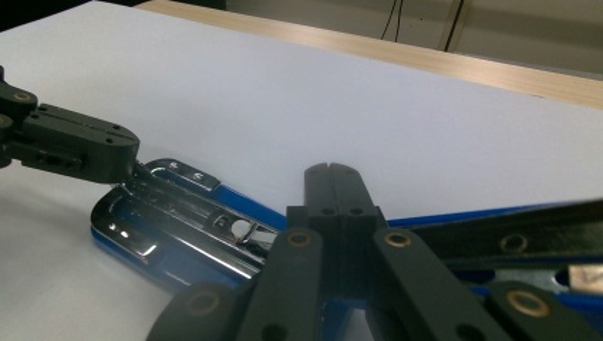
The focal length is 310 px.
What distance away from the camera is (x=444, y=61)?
33.7 centimetres

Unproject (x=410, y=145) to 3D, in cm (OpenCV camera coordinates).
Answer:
(7.3, -1.6, 20.7)

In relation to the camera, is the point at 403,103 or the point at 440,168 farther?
the point at 403,103

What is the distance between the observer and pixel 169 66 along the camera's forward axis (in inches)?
11.38

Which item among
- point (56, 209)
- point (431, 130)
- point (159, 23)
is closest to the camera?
point (56, 209)

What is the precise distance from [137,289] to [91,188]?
79 mm

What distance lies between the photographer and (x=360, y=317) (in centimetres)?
11.3

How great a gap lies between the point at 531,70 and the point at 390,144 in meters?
0.235

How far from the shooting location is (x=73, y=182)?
0.607ft

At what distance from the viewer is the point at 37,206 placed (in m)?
0.172

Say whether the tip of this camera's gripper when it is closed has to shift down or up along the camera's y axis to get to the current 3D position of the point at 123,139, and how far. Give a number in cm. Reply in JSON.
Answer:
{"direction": "up", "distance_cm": 2.0}

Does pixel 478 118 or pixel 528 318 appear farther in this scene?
pixel 478 118

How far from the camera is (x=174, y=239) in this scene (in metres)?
0.136

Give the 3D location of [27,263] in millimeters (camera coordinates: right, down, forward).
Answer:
(-131, 45, 147)

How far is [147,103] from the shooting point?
0.806 feet

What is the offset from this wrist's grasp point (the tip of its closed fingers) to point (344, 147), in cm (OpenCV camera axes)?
(2.0, -2.2, 9.4)

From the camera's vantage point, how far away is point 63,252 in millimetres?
152

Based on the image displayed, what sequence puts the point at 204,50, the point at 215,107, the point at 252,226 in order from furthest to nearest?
1. the point at 204,50
2. the point at 215,107
3. the point at 252,226

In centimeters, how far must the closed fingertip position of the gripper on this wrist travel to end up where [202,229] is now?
5.9

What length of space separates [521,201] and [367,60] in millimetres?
182

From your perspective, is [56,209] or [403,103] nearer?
[56,209]

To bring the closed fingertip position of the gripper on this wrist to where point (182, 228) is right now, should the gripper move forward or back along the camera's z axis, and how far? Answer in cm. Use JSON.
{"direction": "forward", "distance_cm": 2.5}

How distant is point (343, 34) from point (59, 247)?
0.365 metres

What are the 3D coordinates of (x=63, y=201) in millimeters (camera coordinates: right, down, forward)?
(-136, 18, 175)

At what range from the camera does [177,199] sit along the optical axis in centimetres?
14.4

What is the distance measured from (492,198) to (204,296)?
0.571 ft

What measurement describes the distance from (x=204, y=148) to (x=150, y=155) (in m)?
0.035
